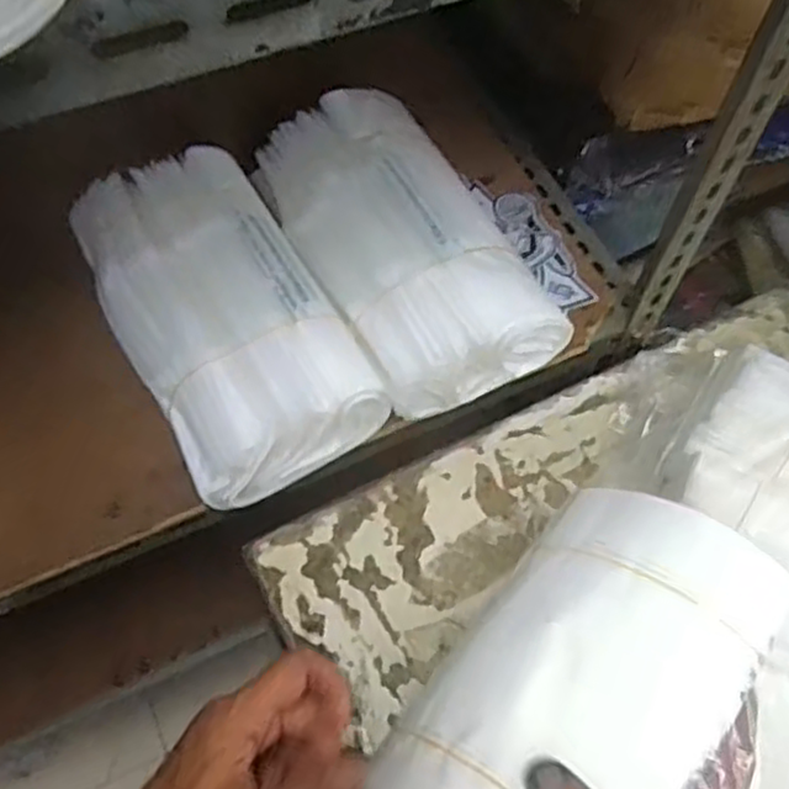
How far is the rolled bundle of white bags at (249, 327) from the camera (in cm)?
61.1
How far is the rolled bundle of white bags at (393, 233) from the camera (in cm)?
64.5
